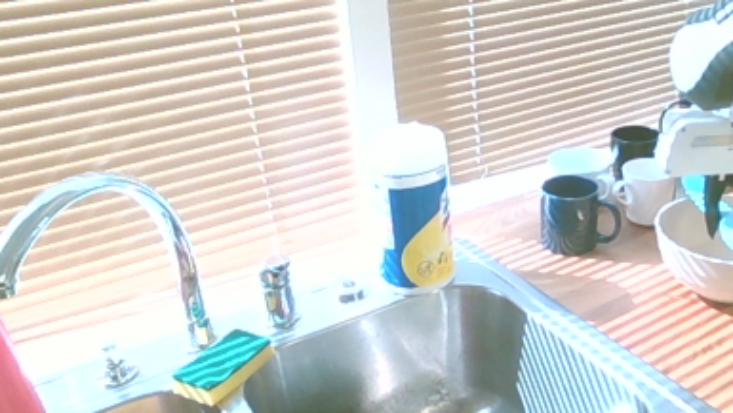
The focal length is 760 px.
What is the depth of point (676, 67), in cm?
72.9
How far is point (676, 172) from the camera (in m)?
0.88
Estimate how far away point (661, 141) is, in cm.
87.8
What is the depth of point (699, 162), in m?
0.88
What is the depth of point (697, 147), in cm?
86.9
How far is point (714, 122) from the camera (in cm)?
85.5
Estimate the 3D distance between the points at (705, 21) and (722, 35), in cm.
3.2
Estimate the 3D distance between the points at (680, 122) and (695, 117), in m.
0.02
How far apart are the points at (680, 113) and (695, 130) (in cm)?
2.6
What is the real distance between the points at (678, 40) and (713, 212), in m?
0.28
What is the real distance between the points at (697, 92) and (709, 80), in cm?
2.1
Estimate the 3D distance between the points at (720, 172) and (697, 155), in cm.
4.0
